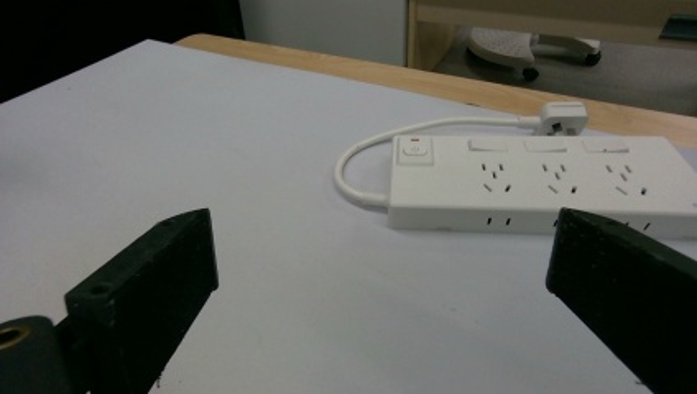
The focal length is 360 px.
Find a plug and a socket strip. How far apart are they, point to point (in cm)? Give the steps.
Plug: pixel (563, 115), depth ≈ 30.0 cm
Socket strip: pixel (475, 184), depth ≈ 25.9 cm
Difference in the image plane ≈ 10.7 cm
Depth difference = 30.0 - 25.9 = 4.1 cm
Straight-line distance = sqrt(difference in the image plane^2 + depth difference^2) = sqrt(10.7^2 + 4.1^2) = 11.5 cm
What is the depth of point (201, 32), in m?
1.42
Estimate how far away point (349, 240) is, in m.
0.26
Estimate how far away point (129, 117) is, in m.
0.43
